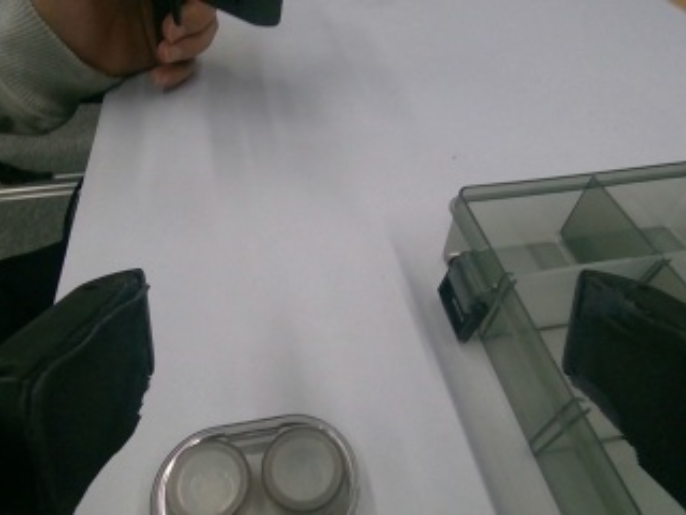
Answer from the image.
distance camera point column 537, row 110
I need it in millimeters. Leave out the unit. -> 321
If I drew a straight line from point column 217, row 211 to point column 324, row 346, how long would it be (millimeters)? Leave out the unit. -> 98
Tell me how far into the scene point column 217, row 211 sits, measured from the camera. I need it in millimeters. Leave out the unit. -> 243
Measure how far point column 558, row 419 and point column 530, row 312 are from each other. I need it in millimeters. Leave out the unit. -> 50
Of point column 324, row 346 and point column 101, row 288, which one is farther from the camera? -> point column 324, row 346
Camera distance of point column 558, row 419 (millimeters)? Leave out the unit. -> 150
